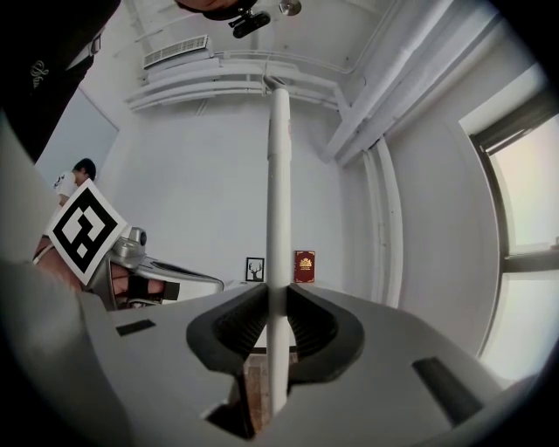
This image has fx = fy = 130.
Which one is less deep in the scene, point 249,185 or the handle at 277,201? I'd say the handle at 277,201.
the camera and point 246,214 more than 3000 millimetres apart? No.
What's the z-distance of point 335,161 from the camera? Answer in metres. Around 1.353 metres.
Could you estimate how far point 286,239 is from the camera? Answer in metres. I'd estimate 0.104 metres.
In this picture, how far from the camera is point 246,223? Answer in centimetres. The camera is 112.4 centimetres from point 246,223.
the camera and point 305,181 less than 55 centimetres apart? No.
